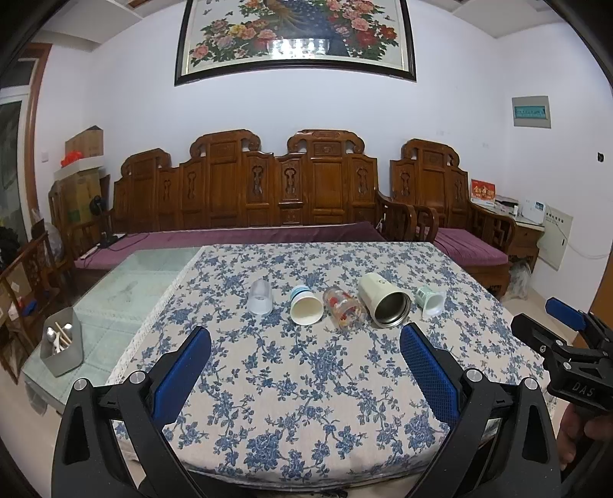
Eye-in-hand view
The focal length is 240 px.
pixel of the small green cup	(432, 301)
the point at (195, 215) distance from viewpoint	1.530 m
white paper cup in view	yes
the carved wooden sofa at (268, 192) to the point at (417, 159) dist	1.099 m
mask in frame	no
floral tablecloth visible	yes
